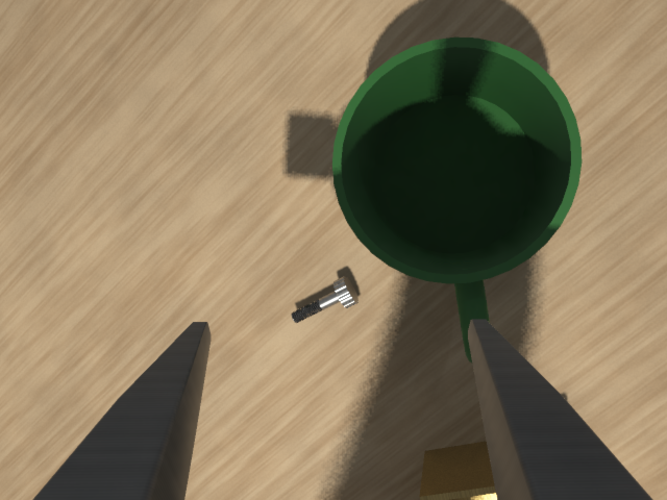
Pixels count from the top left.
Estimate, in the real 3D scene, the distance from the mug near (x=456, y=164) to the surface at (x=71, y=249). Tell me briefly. Roughly 20.9 cm in a straight line.
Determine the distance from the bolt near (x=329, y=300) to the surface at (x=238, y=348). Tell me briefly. approx 5.9 cm
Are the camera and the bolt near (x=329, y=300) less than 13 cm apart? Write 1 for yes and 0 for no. 0
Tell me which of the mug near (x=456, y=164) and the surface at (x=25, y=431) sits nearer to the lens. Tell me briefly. The closer one is the mug near (x=456, y=164).
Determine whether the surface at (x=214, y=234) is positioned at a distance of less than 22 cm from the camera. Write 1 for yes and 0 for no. 0
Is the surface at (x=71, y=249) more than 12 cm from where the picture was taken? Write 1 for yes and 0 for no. 1
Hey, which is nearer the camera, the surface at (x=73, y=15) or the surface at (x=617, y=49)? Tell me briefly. The surface at (x=617, y=49) sits closer.
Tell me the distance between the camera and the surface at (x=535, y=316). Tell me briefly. I'd estimate 23.9 cm.
